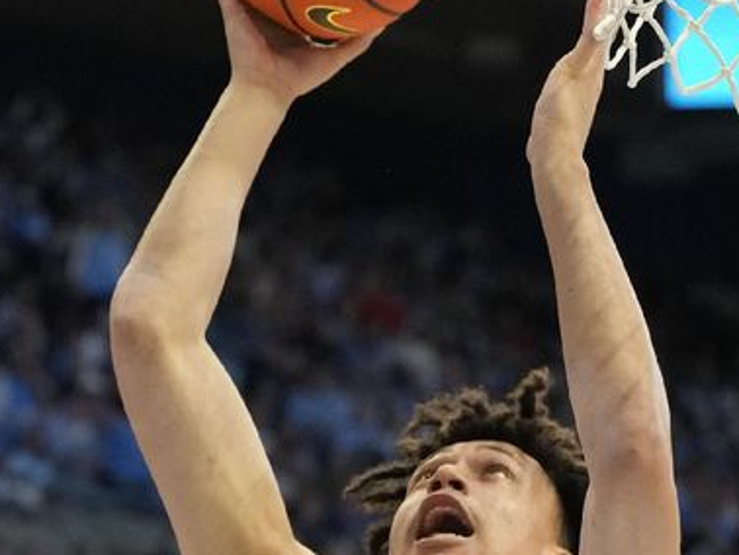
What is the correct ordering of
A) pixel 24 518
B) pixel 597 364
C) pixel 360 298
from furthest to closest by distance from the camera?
pixel 360 298 > pixel 24 518 > pixel 597 364

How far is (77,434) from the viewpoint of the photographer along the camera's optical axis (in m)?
11.7

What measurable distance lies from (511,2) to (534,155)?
40.2ft

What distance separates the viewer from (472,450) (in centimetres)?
314

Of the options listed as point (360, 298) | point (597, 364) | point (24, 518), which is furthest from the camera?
point (360, 298)

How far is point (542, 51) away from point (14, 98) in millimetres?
3291

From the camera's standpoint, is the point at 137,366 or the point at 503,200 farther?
the point at 503,200

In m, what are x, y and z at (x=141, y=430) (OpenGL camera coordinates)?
(-0.27, -0.18, -3.01)

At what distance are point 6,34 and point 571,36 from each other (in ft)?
11.4

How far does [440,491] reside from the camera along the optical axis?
305 cm

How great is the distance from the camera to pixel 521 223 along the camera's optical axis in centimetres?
1707

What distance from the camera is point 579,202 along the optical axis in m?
2.93

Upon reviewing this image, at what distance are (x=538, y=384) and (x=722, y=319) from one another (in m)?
13.5

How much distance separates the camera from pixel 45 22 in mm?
15544

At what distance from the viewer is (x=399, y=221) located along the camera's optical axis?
16.5m

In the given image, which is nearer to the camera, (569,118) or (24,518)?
(569,118)

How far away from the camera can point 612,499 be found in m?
2.80

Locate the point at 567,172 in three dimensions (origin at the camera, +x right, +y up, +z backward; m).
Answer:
(0.23, 0.12, -2.95)

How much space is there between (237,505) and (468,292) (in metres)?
13.0

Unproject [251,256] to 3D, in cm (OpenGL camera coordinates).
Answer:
(-69, 12, -1472)

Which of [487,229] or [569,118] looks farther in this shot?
[487,229]

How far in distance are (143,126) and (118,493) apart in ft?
17.0

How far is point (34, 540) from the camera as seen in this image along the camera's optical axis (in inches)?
404
